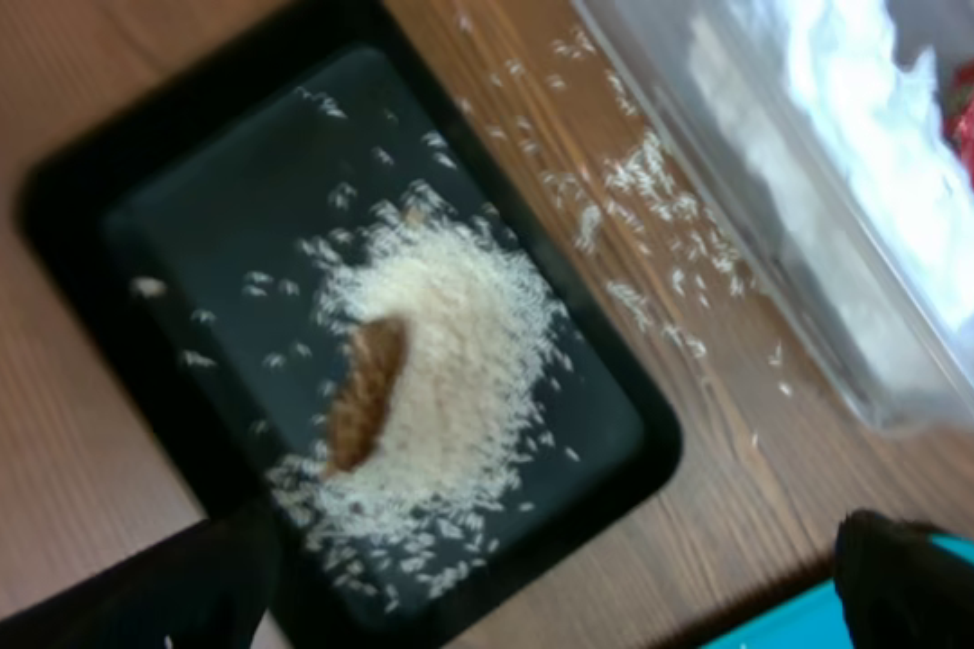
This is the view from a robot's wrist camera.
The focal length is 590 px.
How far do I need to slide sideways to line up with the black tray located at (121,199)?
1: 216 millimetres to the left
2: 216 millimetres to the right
1
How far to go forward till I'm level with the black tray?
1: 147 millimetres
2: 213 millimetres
2
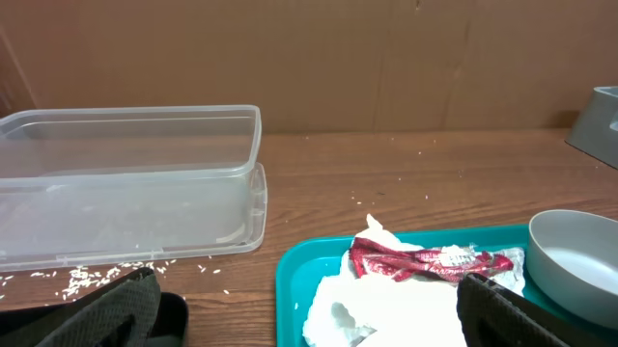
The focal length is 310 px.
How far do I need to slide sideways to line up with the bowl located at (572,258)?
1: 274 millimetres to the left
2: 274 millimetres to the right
2
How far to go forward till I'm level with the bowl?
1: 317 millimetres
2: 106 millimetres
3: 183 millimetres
3
